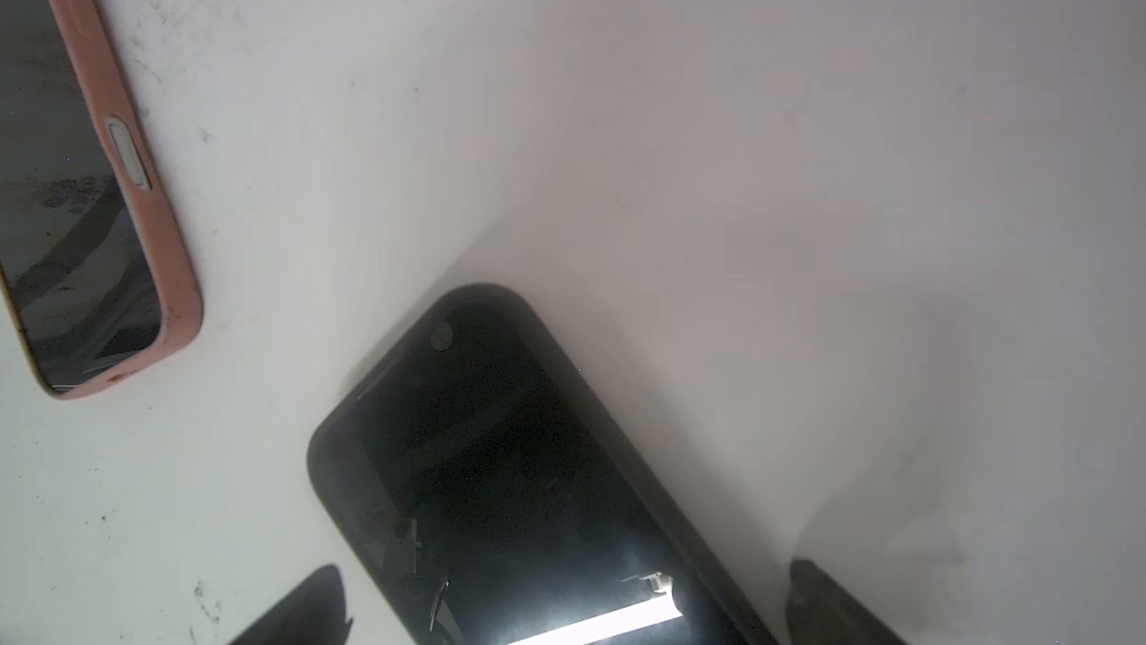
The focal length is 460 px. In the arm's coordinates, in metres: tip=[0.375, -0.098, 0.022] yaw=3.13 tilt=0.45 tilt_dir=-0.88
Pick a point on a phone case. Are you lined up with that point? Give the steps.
Phone case: pixel (68, 15)
Spot straight below the gripper: (570, 569)
Error right in the image ≈ -0.144 m
Error up in the image ≈ 0.125 m
Image right, in the arm's axes = (cos(yaw), sin(yaw)) = (cos(3.13), sin(3.13)) = (-1.000, 0.012)
Image up, in the arm's axes = (-sin(yaw), cos(yaw)) = (-0.012, -1.000)
Move = error right * image right + error up * image up = -0.144 * (-1.000, 0.012) + 0.125 * (-0.012, -1.000) = (0.142, -0.127) m
New position = tip + move = (0.375, -0.098) + (0.142, -0.127) = (0.517, -0.225) m
Distance to move = sqrt(0.142^2 + (-0.127)^2) = 0.191 m
Lined up (within 0.02 m)? 0.191 >= 0.02, so no
